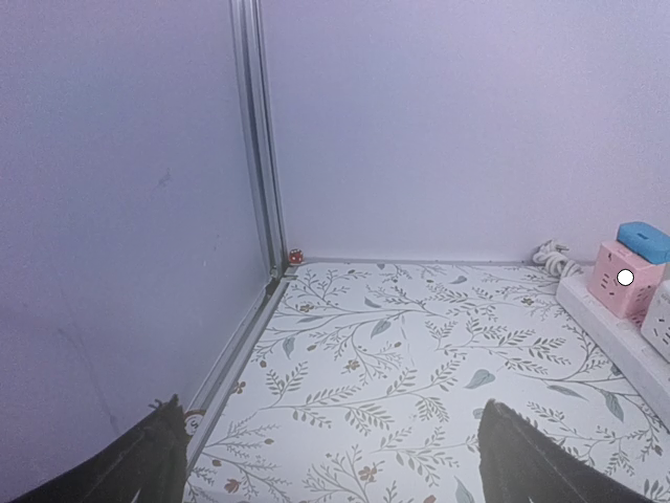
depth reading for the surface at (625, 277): 0.266m
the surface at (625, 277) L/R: Right
